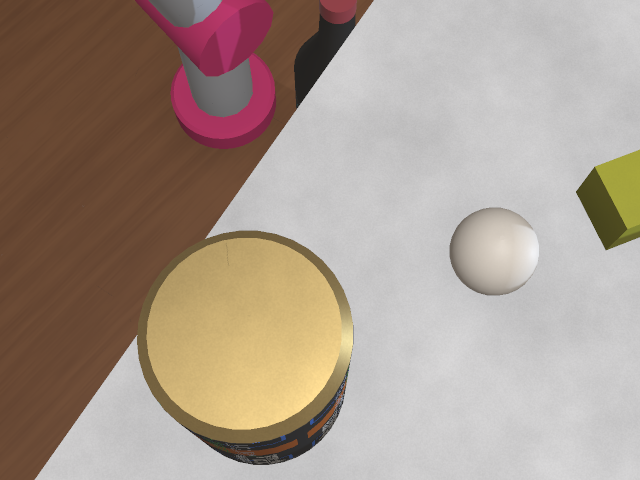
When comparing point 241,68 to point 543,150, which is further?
point 241,68

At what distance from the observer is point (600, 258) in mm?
428

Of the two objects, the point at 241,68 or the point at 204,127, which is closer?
the point at 241,68

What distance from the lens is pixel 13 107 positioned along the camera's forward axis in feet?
3.33

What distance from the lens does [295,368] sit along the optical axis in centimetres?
30.2

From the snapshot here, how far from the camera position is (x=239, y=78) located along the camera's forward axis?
0.91m

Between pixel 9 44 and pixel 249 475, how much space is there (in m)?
0.79

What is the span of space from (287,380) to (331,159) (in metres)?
0.17

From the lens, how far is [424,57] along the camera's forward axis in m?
0.46

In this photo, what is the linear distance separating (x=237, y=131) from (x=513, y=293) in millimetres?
590

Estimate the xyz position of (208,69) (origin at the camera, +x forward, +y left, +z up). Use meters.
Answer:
(0.821, 0.101, 0.154)

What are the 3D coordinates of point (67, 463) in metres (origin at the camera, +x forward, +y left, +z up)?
(0.400, 0.111, -0.099)

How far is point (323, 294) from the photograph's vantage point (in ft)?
1.02

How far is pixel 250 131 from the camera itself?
0.97m

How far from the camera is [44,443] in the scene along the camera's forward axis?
2.958 ft

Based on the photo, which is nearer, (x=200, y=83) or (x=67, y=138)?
(x=200, y=83)

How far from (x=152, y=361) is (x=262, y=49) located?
778mm

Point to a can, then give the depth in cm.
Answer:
(248, 345), 30.4 cm
